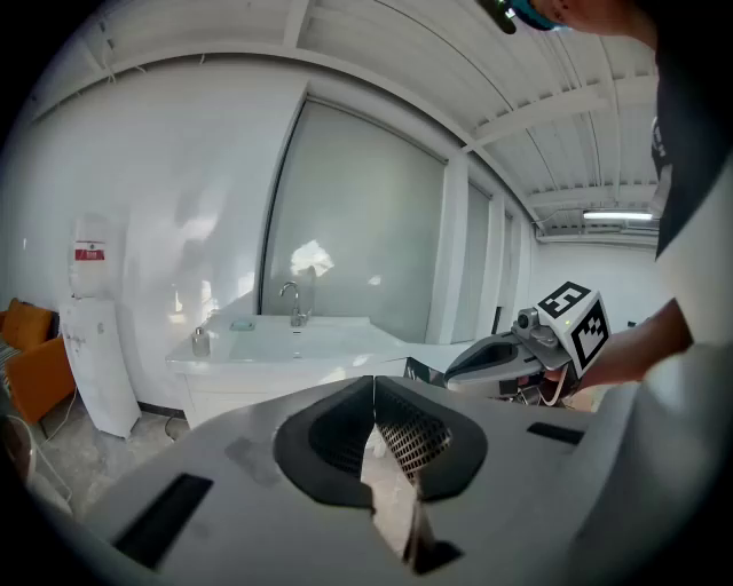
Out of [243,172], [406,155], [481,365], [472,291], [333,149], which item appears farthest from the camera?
[472,291]

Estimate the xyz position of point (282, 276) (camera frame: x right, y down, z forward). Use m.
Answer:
(-0.572, -0.109, 1.075)

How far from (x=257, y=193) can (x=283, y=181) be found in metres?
0.266

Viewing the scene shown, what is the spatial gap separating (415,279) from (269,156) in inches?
57.56

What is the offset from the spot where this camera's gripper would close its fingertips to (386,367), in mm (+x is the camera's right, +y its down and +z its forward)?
(76, 293, 643)

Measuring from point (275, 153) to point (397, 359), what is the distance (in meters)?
1.361

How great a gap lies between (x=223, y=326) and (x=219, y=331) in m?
0.068

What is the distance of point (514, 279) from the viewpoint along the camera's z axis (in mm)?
2261

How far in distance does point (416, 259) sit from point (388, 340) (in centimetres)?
89.1

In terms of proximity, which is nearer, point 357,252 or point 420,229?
point 357,252

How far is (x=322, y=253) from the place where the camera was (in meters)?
1.172

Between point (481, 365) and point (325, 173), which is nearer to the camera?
point (481, 365)

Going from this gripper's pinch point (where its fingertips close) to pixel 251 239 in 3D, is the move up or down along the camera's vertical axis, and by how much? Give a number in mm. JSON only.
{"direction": "up", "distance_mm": 352}

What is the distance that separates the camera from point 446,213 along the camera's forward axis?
62.81 inches

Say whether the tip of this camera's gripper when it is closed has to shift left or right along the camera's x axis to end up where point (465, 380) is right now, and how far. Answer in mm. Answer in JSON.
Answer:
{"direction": "right", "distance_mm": 97}

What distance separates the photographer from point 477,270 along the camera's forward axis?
76.79 inches

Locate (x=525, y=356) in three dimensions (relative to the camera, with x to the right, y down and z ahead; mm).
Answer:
(176, 72, 148)

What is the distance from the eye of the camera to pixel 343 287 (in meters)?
1.268

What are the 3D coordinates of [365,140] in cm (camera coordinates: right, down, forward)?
(-2.0, -128.7, 117.3)

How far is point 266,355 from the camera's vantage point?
0.630 m

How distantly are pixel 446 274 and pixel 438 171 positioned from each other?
1.125m

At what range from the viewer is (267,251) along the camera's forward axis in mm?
1014

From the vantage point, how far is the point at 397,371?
78.7 cm

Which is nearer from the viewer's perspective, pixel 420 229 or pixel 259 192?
pixel 259 192

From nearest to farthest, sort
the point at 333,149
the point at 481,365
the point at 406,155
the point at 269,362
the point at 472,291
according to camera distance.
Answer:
the point at 481,365 < the point at 269,362 < the point at 333,149 < the point at 406,155 < the point at 472,291

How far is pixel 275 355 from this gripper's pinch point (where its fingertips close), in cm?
70.0

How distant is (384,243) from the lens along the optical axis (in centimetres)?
137.4
